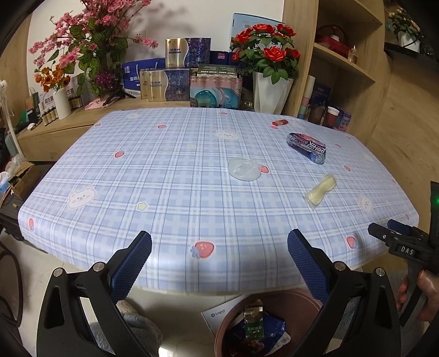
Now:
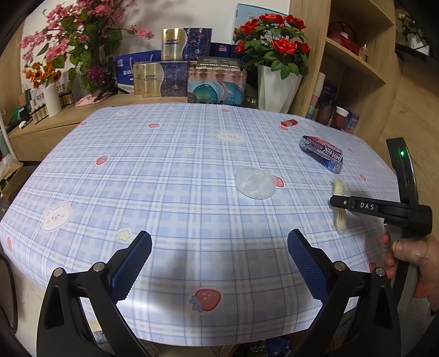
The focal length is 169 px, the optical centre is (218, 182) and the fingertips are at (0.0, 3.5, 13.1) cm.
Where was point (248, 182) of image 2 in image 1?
[238, 169]
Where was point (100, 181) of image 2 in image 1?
[120, 169]
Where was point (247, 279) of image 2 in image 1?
[235, 236]
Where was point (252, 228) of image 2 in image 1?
[239, 200]
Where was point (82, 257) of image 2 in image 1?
[107, 224]
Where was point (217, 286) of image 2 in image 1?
[211, 240]
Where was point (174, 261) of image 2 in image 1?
[180, 223]
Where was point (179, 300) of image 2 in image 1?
[182, 249]
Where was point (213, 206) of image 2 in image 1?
[210, 185]
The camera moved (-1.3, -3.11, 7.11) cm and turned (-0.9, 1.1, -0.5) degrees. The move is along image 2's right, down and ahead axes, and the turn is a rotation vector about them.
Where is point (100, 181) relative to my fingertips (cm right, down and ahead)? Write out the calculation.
In image 1: (120, 169)
Lens distortion: too large to triangulate
Depth ≈ 23.0 cm
Right of the camera ≈ -19.4 cm
Down from the camera ≈ -0.2 cm
From the fingertips = (right, down, depth) - fingertips = (-19.4, -0.2, 23.0) - (0.0, 3.5, 13.1) = (-19.4, -3.7, 9.9) cm
Would closing now pinch that exact spot? no
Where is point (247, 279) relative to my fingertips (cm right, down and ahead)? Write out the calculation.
In image 1: (235, 236)
Lens distortion: too large to triangulate
Depth ≈ 15.5 cm
Right of the camera ≈ 3.1 cm
Down from the camera ≈ 10.2 cm
From the fingertips = (right, down, depth) - fingertips = (3.1, 10.2, 15.5) - (0.0, 3.5, 13.1) = (3.1, 6.7, 2.4) cm
Would closing now pinch that exact spot? no
